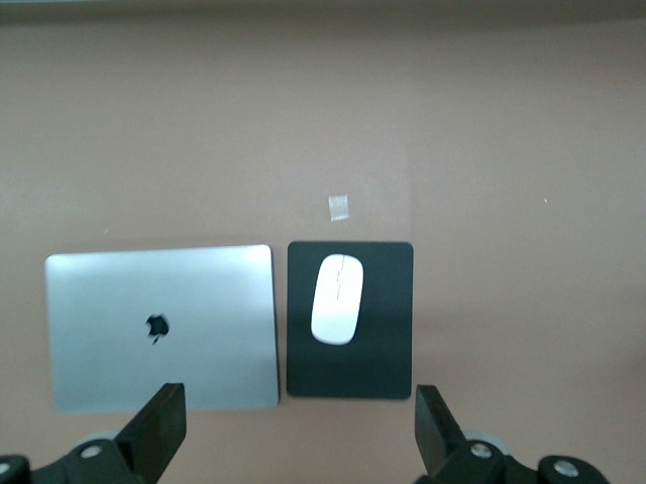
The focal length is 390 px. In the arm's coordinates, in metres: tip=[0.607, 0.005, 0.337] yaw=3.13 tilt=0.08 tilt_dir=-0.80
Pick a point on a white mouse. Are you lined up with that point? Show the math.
White mouse: pixel (339, 281)
Where the gripper would land: (333, 285)
Offset right in the image ≈ 0.007 m
Offset up in the image ≈ 0.005 m
Image right, in the arm's axes = (cos(yaw), sin(yaw)) = (cos(3.13), sin(3.13)) = (-1.000, 0.012)
Image up, in the arm's axes = (-sin(yaw), cos(yaw)) = (-0.012, -1.000)
Move = offset right · image right + offset up · image up = 0.007 · (-1.000, 0.012) + 0.005 · (-0.012, -1.000) = (-0.007, -0.005) m
Target = tip + move = (0.607, 0.005) + (-0.007, -0.005) = (0.600, 0.000) m
Length of the move = √((-0.007)² + (-0.005)²) = 0.009 m
Lined up (within 0.02 m)? 0.009 < 0.02, so yes
